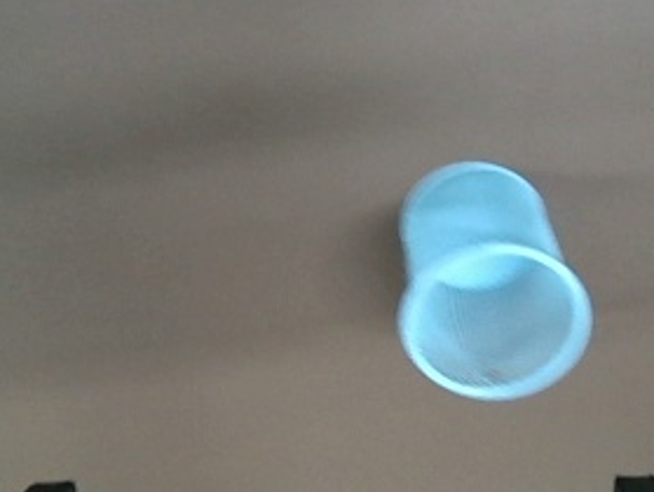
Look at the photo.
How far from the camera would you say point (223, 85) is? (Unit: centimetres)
About 49.2 cm.
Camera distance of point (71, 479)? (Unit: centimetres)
About 63.1 cm.
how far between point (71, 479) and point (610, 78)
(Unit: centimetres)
About 43.2 cm.
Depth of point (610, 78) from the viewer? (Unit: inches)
About 18.9 in.
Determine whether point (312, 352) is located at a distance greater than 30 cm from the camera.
Yes.
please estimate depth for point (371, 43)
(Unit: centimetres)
About 47.7 cm.
